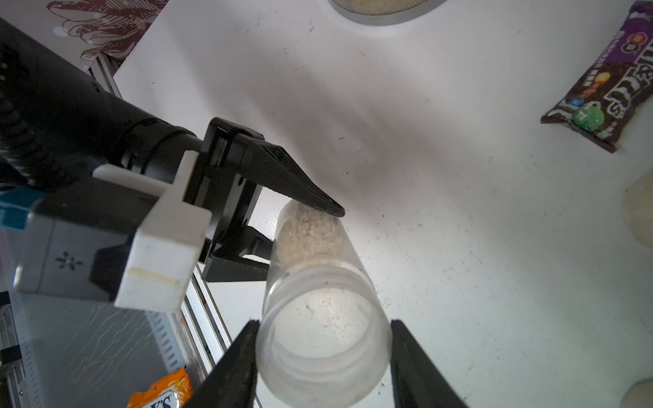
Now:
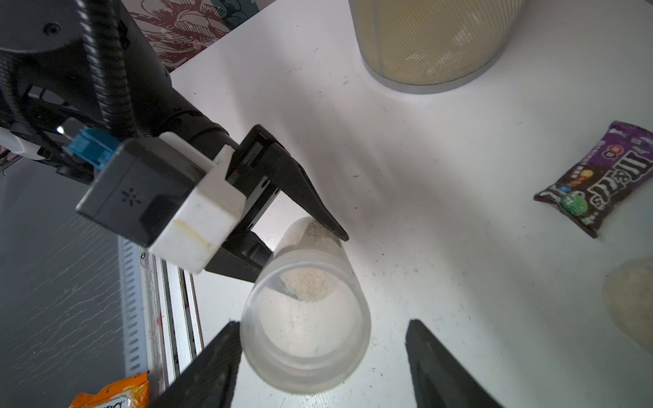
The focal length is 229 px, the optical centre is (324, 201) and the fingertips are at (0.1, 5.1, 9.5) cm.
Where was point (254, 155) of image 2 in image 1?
[221, 153]
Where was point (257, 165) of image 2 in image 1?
[225, 164]
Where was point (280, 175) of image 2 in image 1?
[253, 168]
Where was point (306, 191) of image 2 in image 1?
[286, 178]
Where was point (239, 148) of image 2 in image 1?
[203, 150]
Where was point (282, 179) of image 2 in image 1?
[256, 172]
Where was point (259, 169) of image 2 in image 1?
[228, 169]
